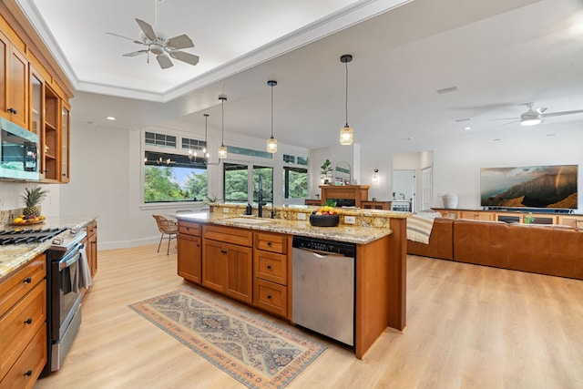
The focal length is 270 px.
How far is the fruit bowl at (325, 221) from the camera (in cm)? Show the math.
Endpoints: (309, 220), (339, 220)
Real span ≈ 30.0 cm
Span in pixels = 339 - 309 = 30 px
Depth = focal length · real span / span in pixels = 270 · 30.0 / 30 = 270.0 cm
